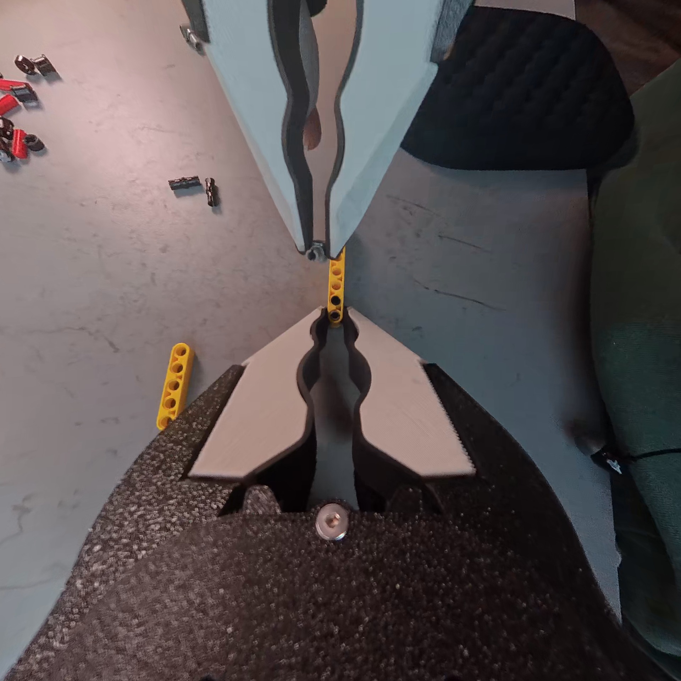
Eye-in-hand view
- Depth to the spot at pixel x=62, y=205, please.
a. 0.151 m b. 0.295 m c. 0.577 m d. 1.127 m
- a.
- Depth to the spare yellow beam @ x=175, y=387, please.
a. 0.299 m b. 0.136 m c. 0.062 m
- b.
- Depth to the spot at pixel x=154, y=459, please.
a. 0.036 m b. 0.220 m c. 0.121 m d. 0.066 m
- d.
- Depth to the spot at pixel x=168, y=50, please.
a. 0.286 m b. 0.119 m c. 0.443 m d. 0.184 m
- d.
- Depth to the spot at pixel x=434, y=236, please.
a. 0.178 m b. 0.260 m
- a.
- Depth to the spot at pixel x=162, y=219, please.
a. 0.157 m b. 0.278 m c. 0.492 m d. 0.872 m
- a.
